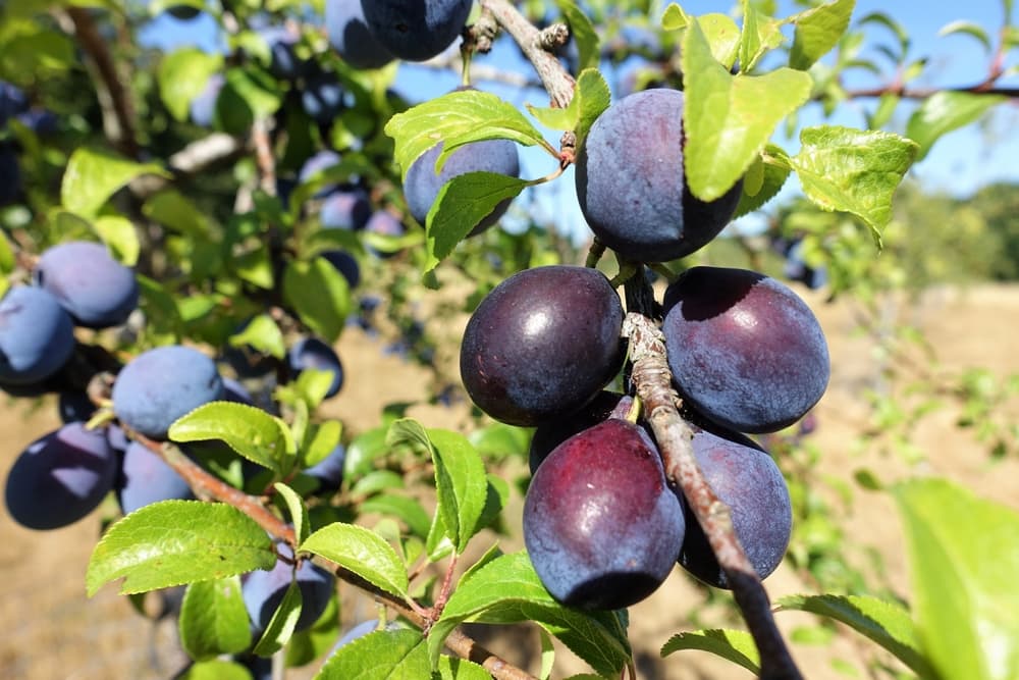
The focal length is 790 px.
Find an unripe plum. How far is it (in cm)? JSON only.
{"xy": [603, 518], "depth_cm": 13.6}
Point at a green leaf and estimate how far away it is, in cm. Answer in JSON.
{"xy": [178, 547], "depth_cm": 17.6}
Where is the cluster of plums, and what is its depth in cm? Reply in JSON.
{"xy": [602, 428], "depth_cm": 14.5}
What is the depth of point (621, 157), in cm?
14.3
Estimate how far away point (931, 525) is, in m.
0.091
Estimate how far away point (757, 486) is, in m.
0.147
